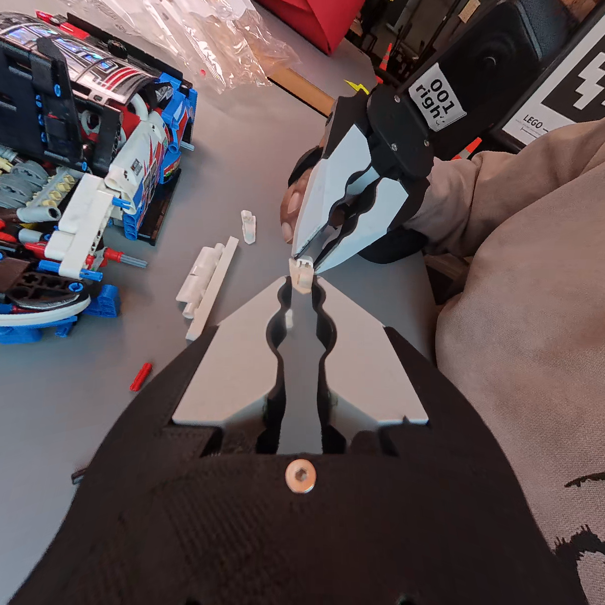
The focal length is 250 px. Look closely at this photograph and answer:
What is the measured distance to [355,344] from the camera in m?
0.088

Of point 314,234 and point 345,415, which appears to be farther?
point 314,234

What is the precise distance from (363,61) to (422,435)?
1.425m

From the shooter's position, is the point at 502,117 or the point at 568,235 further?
the point at 502,117

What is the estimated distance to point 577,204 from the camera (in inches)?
8.77

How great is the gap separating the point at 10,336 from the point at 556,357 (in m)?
0.328

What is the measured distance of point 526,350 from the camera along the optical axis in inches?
7.94

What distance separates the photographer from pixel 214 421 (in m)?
0.064

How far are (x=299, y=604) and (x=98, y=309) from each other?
0.528 ft

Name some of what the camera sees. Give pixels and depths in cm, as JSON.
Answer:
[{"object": "grey desk", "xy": [98, 393], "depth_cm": 13.0}, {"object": "blue-white-red lego car", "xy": [85, 157], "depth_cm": 14.7}]

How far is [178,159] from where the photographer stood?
22.5cm

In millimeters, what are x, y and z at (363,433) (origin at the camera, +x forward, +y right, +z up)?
(61, 15, -31)

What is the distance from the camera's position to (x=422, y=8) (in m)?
3.999

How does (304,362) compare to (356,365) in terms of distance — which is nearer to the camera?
(356,365)

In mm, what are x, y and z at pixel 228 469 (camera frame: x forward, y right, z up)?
(51, -15, -34)

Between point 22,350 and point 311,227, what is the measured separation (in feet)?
0.531

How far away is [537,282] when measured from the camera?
217mm

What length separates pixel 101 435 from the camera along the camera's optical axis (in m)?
0.122
